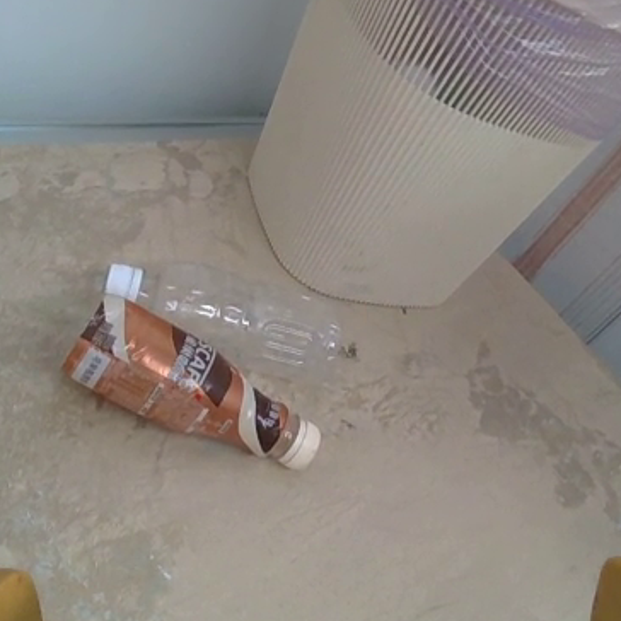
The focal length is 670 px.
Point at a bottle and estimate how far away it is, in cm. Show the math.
Pixel: (280, 331)
Opposite edges: (107, 283), (338, 349)
Apparent span = sqrt((338 - 107)**2 + (349 - 283)**2) = 240 px
True span ~ 16.0 cm
Distance = focal length * true span / apparent span = 670 * 16.0 / 240 = 44.7 cm
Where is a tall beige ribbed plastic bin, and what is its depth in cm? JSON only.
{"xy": [458, 72], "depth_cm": 42.2}
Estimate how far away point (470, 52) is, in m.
0.411
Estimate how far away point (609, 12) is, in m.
0.388
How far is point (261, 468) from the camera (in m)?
0.437
